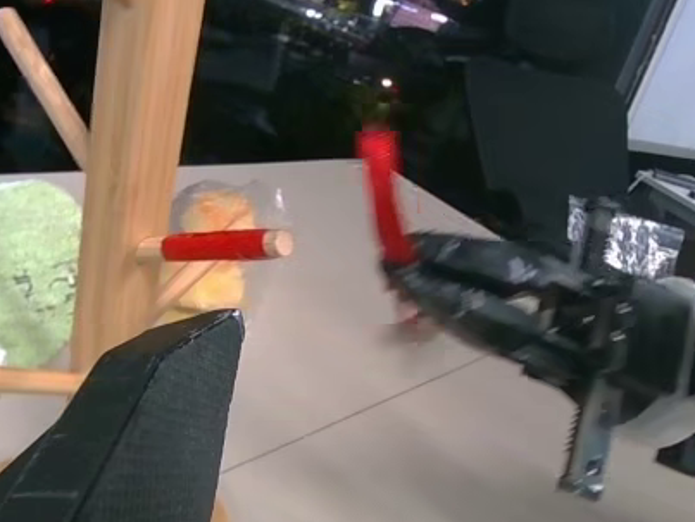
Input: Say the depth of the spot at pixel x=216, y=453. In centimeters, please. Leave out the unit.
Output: 9.2
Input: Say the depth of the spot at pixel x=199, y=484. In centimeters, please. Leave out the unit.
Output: 8.5
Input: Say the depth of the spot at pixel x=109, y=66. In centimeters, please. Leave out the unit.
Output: 22.1
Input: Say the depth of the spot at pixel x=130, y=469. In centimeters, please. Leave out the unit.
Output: 6.8
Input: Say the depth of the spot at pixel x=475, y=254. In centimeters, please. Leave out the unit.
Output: 23.8
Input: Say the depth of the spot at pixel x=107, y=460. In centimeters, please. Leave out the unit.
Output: 6.5
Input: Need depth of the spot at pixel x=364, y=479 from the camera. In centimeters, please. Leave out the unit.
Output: 41.8
